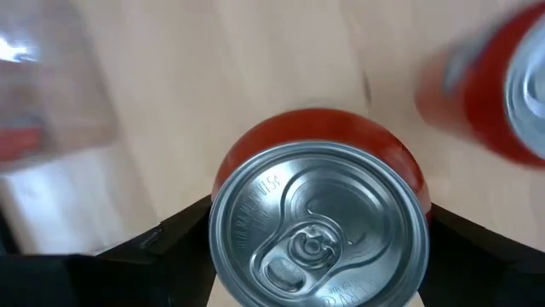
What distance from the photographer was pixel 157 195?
29.0cm

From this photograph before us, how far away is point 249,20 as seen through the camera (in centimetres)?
22.5

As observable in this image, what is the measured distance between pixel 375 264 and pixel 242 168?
42 millimetres

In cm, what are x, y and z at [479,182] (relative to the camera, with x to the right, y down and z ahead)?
(15.6, 1.9, 20.8)

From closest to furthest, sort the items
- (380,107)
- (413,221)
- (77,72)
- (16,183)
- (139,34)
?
(413,221), (380,107), (139,34), (77,72), (16,183)

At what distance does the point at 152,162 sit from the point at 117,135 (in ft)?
0.152

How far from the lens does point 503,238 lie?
66 millimetres

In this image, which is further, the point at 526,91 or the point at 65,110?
the point at 65,110

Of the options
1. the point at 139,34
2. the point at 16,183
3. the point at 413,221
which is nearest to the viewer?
the point at 413,221

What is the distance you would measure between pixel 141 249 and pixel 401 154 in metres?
0.071

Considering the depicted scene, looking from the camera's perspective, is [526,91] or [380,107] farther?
[380,107]

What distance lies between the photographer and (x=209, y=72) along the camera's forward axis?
9.60 inches

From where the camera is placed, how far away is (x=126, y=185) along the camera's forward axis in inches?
11.70

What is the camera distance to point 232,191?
0.071 meters

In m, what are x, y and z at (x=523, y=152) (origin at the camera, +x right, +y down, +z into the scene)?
(0.087, -0.002, 0.096)

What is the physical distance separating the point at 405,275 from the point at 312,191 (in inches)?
1.32

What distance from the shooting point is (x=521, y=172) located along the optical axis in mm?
199

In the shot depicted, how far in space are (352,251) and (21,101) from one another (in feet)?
1.294

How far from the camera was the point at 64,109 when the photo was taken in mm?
294

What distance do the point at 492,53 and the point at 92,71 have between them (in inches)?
12.52

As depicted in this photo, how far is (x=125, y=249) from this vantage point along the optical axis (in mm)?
63

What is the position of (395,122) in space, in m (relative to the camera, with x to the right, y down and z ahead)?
(0.094, -0.027, 0.215)
